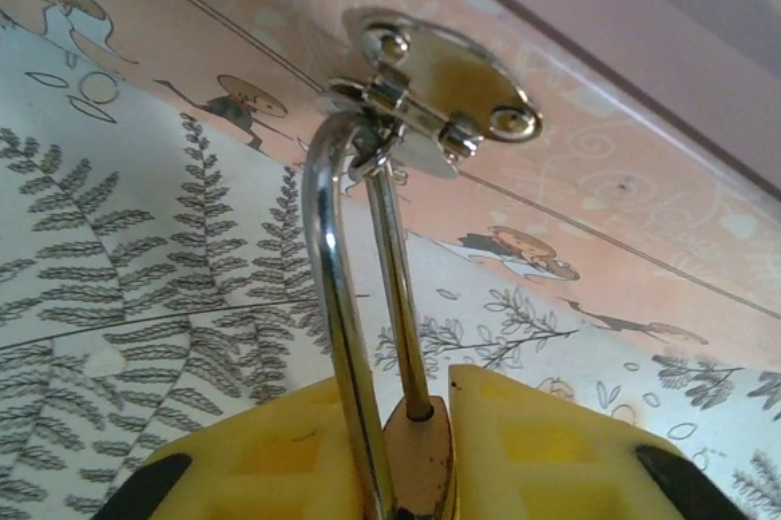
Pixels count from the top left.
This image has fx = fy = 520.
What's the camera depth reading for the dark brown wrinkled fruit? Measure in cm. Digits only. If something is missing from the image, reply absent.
absent

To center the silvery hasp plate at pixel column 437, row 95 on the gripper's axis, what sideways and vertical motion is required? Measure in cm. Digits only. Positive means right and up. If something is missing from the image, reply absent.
[+0.2, +5.7]

